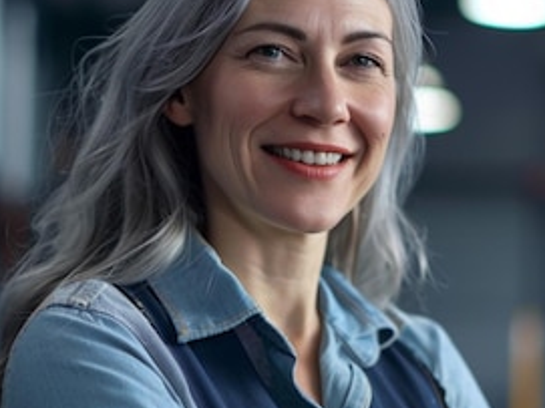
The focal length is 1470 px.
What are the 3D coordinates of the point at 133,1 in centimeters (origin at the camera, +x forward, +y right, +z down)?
(1912, -181, -264)

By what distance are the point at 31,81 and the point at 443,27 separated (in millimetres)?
6743

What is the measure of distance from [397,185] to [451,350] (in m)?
0.29

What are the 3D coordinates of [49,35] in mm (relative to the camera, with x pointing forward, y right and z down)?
(18059, -2751, -2082)

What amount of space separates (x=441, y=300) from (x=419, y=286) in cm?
1820

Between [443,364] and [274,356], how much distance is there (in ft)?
1.09

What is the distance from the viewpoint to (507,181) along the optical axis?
68.7 ft

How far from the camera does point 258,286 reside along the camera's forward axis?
1940 millimetres

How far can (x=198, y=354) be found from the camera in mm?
1792

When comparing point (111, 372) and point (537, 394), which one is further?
point (537, 394)

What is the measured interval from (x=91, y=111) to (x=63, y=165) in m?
0.10

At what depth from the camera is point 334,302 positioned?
2.02 metres

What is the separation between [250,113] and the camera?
185cm

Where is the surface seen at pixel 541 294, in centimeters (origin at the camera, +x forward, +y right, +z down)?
(2114, 385, 130)

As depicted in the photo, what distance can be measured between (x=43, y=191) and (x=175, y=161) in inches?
16.1

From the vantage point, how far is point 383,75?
1.93m

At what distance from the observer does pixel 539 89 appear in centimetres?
2156

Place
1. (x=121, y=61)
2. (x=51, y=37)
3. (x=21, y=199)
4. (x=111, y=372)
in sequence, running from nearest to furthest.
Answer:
(x=111, y=372), (x=121, y=61), (x=21, y=199), (x=51, y=37)

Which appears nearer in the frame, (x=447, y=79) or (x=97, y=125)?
(x=97, y=125)

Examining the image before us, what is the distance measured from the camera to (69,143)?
2.33 meters

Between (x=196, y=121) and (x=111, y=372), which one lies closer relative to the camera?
(x=111, y=372)

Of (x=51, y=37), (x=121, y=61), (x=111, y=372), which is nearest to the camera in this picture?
(x=111, y=372)

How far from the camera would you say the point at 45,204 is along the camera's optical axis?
2.10 metres
